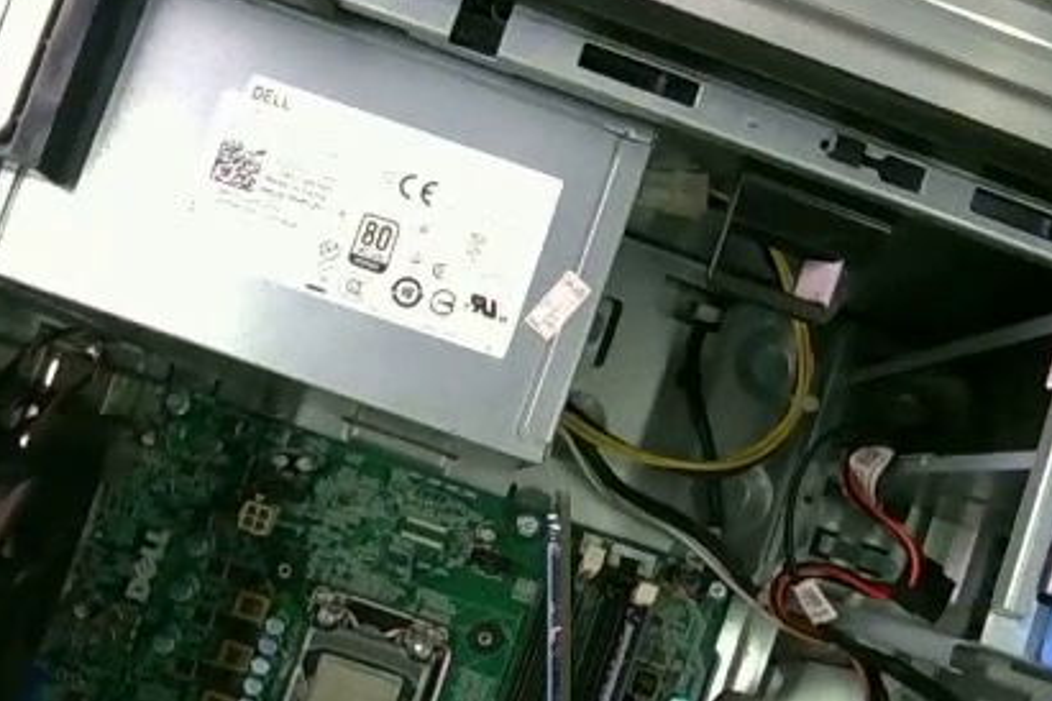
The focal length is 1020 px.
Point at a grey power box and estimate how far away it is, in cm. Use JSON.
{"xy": [351, 211], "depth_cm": 22.3}
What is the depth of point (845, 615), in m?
0.296
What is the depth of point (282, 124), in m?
0.223
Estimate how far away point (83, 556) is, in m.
0.356
